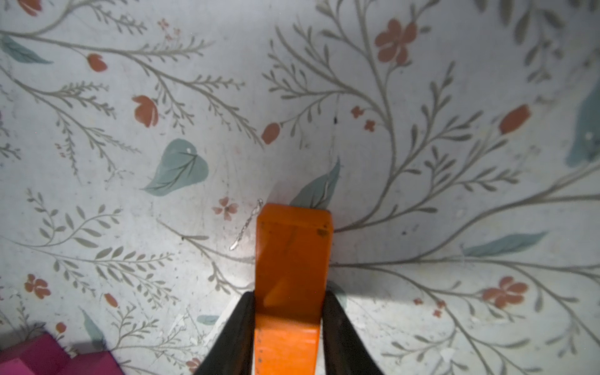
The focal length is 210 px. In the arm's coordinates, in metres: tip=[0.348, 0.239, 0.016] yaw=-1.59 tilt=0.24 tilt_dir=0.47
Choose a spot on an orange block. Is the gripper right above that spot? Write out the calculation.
Orange block: at (294, 231)
Going straight down, the gripper lands at: (291, 303)
Offset right in the image ≈ 0.001 m
Offset up in the image ≈ 0.038 m
Image right, in the arm's axes = (cos(yaw), sin(yaw)) = (cos(-1.59), sin(-1.59)) = (-0.019, -1.000)
Image up, in the arm's axes = (-sin(yaw), cos(yaw)) = (1.000, -0.019)
Move = offset right * image right + offset up * image up = 0.001 * (-0.019, -1.000) + 0.038 * (1.000, -0.019) = (0.038, -0.002) m
Target = tip + move = (0.348, 0.239) + (0.038, -0.002) = (0.386, 0.237) m
Length of the move = sqrt(0.038^2 + (-0.002)^2) = 0.038 m
Lined up (within 0.02 m)? 0.038 >= 0.02, so no
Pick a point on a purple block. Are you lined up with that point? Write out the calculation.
Purple block: at (92, 361)
Going straight down, the gripper lands at: (291, 303)
Offset right in the image ≈ -0.124 m
Offset up in the image ≈ -0.058 m
Image right, in the arm's axes = (cos(yaw), sin(yaw)) = (cos(-1.59), sin(-1.59)) = (-0.019, -1.000)
Image up, in the arm's axes = (-sin(yaw), cos(yaw)) = (1.000, -0.019)
Move = offset right * image right + offset up * image up = -0.124 * (-0.019, -1.000) + (-0.058) * (1.000, -0.019) = (-0.056, 0.125) m
Target = tip + move = (0.348, 0.239) + (-0.056, 0.125) = (0.292, 0.364) m
Length of the move = sqrt((-0.056)^2 + 0.125^2) = 0.137 m
Lined up (within 0.02 m)? 0.137 >= 0.02, so no
